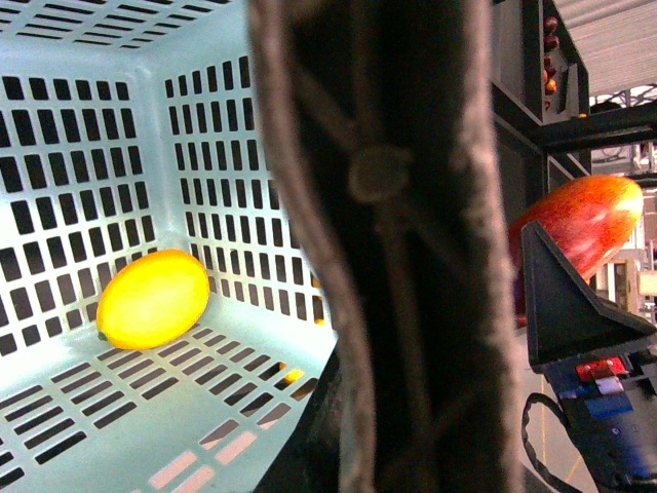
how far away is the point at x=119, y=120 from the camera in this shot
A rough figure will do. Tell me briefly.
The range from the camera to the point at x=119, y=120 is 12 inches.

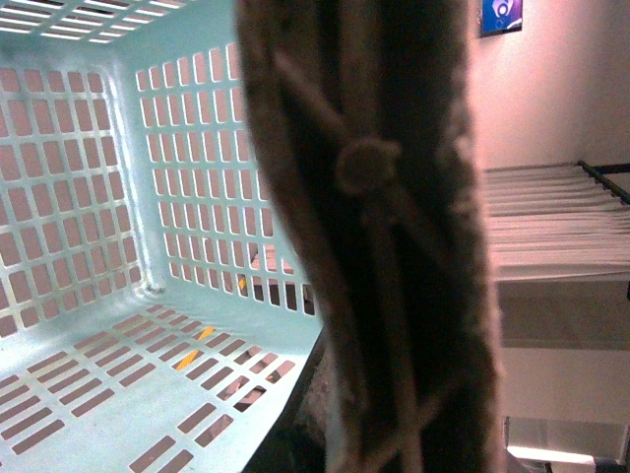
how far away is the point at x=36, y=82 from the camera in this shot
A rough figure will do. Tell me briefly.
The range from the camera to the point at x=36, y=82 is 10 inches.

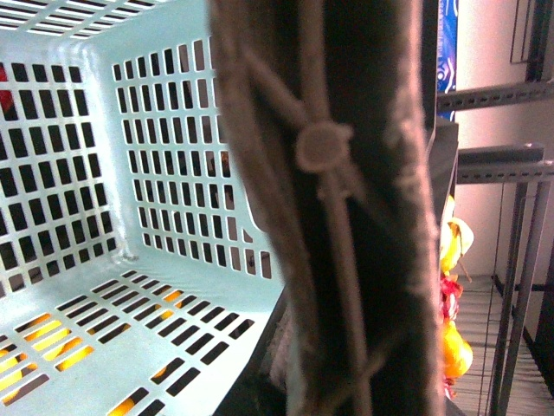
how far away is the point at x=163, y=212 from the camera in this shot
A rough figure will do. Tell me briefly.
The range from the camera to the point at x=163, y=212 is 14 inches.

